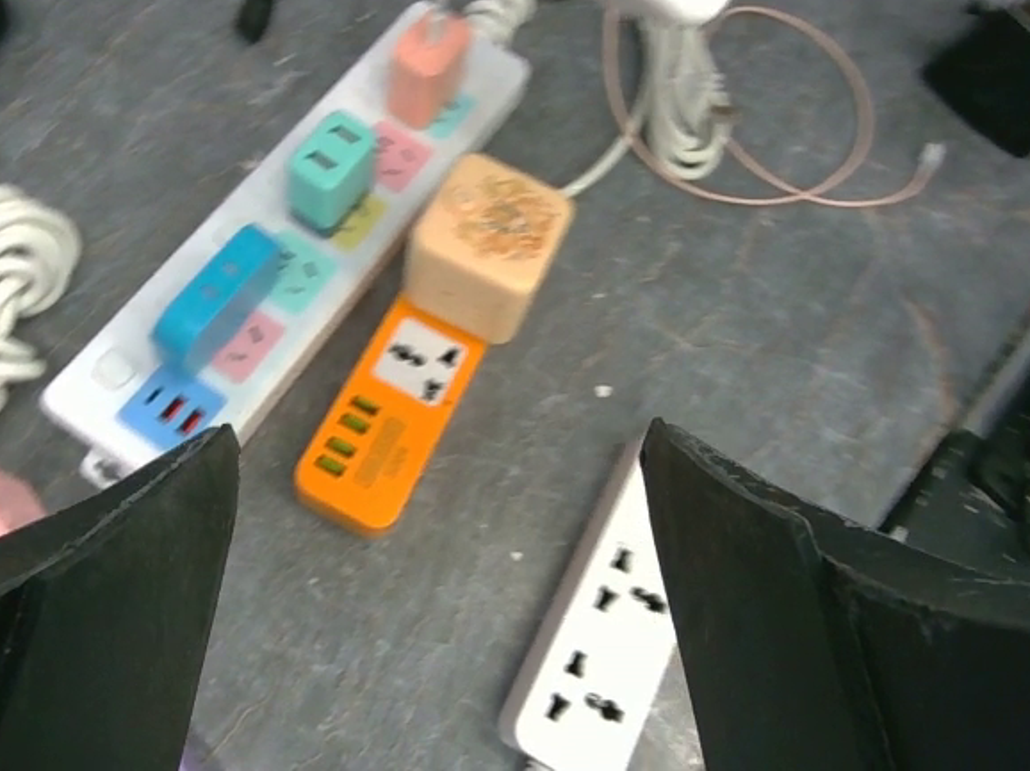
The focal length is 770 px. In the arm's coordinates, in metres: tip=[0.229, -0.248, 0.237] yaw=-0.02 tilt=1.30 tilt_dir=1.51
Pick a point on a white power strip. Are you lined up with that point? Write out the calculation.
White power strip: at (599, 654)
Going straight down, the gripper lands at: (380, 584)
Error right in the image ≈ 0.093 m
Error up in the image ≈ -0.030 m
Image right, in the arm's axes = (cos(yaw), sin(yaw)) = (cos(-0.02), sin(-0.02)) = (1.000, -0.020)
Image up, in the arm's axes = (-sin(yaw), cos(yaw)) = (0.020, 1.000)
Move = error right × image right + error up × image up = 0.093 × (1.000, -0.020) + (-0.030) × (0.020, 1.000) = (0.092, -0.032) m
Target = tip + move = (0.229, -0.248) + (0.092, -0.032) = (0.321, -0.280) m
Distance to move = √(0.092² + (-0.032)²) = 0.097 m
Lined up (within 0.02 m)? 0.097 ≥ 0.02, so no
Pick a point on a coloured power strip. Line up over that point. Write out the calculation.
Coloured power strip: at (122, 401)
Going straight down, the gripper lands at: (380, 584)
Error right in the image ≈ -0.116 m
Error up in the image ≈ 0.071 m
Image right, in the arm's axes = (cos(yaw), sin(yaw)) = (cos(-0.02), sin(-0.02)) = (1.000, -0.020)
Image up, in the arm's axes = (-sin(yaw), cos(yaw)) = (0.020, 1.000)
Move = error right × image right + error up × image up = -0.116 × (1.000, -0.020) + 0.071 × (0.020, 1.000) = (-0.115, 0.073) m
Target = tip + move = (0.229, -0.248) + (-0.115, 0.073) = (0.114, -0.175) m
Distance to move = √((-0.115)² + 0.073²) = 0.136 m
Lined up to begin with (within 0.02 m)? 0.136 ≥ 0.02, so no
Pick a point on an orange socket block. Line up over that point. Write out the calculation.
Orange socket block: at (380, 433)
Going straight down, the gripper lands at: (380, 584)
Error right in the image ≈ -0.004 m
Error up in the image ≈ 0.061 m
Image right, in the arm's axes = (cos(yaw), sin(yaw)) = (cos(-0.02), sin(-0.02)) = (1.000, -0.020)
Image up, in the arm's axes = (-sin(yaw), cos(yaw)) = (0.020, 1.000)
Move = error right × image right + error up × image up = -0.004 × (1.000, -0.020) + 0.061 × (0.020, 1.000) = (-0.003, 0.061) m
Target = tip + move = (0.229, -0.248) + (-0.003, 0.061) = (0.226, -0.187) m
Distance to move = √((-0.003)² + 0.061²) = 0.061 m
Lined up to begin with (within 0.02 m)? 0.061 ≥ 0.02, so no
